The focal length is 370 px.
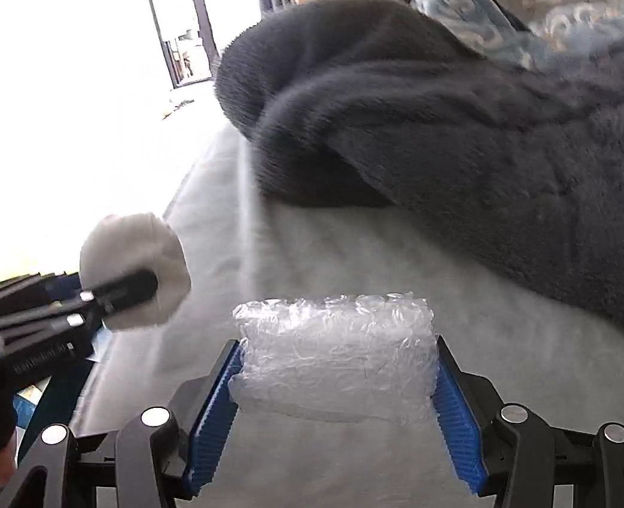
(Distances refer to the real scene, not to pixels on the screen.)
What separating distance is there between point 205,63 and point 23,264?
6.137ft

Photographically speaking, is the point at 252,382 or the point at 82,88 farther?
the point at 82,88

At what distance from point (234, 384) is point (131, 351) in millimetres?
176

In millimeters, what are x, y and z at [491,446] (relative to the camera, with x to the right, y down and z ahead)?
(37, 41, 64)

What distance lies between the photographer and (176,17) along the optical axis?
1.890m

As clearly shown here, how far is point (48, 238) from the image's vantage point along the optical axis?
1106 mm

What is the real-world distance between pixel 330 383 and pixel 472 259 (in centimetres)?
20.0

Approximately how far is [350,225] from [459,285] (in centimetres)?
10.2

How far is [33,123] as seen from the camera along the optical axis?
100.9cm

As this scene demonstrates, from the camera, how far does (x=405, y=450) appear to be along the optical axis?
163 millimetres

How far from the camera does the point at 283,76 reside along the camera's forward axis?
305mm

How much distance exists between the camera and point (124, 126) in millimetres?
1626

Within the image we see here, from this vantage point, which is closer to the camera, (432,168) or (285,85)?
(432,168)

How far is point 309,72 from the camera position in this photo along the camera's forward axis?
290mm

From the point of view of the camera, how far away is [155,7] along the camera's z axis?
68.91 inches

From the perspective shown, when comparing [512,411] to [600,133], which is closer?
[512,411]

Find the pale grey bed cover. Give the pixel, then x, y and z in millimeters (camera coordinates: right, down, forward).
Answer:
(454, 502), at (66, 120, 137)

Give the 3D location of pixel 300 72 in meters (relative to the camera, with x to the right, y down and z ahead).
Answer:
(-0.012, -0.158, 0.296)
